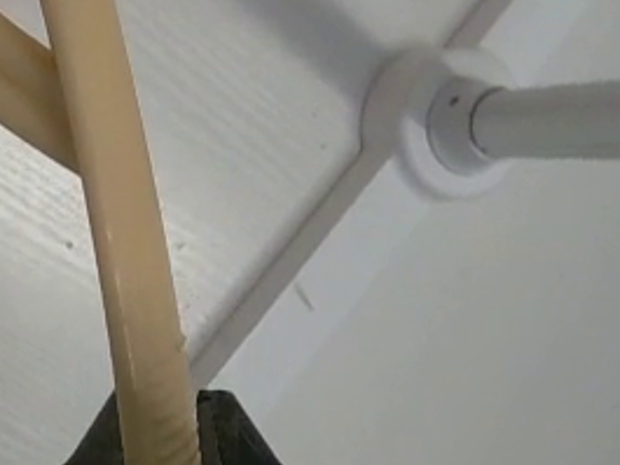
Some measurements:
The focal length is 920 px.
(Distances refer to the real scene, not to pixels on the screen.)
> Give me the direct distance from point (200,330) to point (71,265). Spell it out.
fifty-five millimetres
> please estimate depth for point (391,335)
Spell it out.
three hundred seventy-nine millimetres
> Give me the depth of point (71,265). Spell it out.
three hundred nine millimetres
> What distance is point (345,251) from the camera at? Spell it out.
three hundred forty-three millimetres
